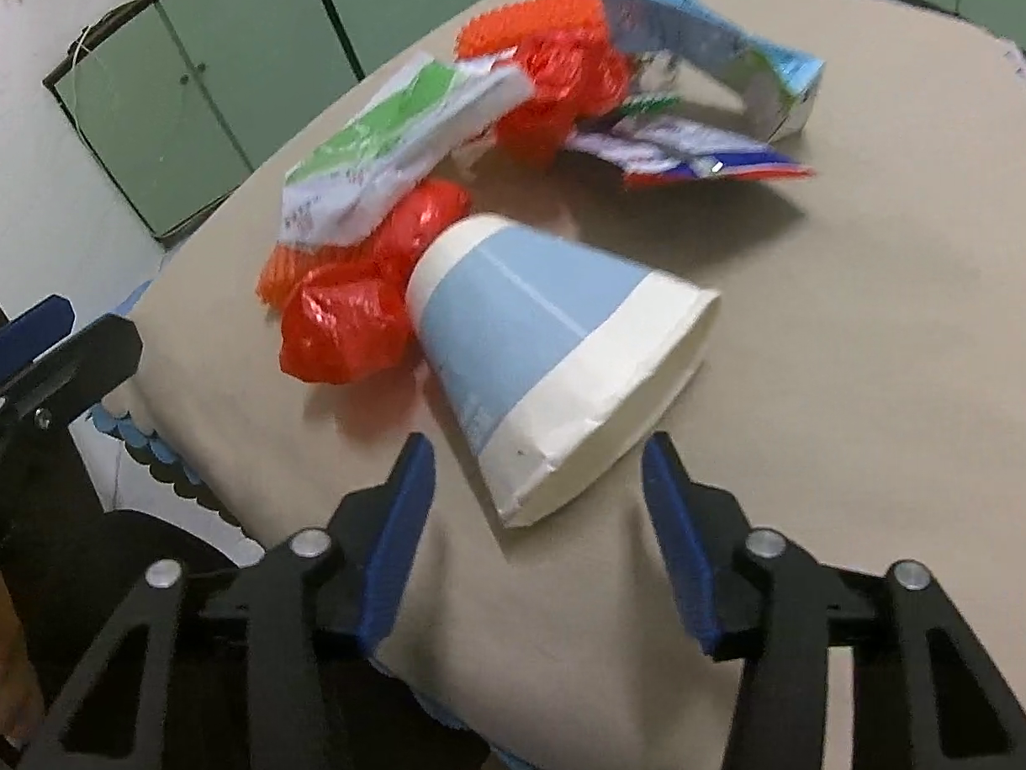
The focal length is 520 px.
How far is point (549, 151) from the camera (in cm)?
21.9
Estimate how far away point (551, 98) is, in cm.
19.0
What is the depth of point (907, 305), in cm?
15.5
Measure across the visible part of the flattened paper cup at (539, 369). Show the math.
Real size ≈ 7.8 cm
Opposite edges: (492, 507), (582, 243)
Apparent size = √((582 - 492)² + (507 - 243)²) = 279 px
